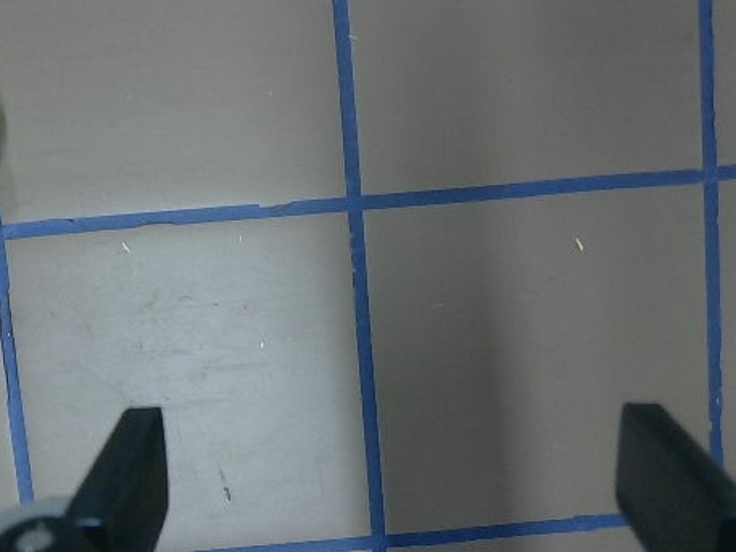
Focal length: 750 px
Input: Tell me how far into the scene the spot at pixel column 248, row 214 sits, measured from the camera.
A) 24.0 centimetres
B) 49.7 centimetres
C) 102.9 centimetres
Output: B) 49.7 centimetres
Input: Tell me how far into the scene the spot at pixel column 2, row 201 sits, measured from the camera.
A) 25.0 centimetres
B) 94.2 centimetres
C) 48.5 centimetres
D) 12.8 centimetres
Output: C) 48.5 centimetres
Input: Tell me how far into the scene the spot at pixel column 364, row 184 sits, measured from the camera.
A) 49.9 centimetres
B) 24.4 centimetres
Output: A) 49.9 centimetres
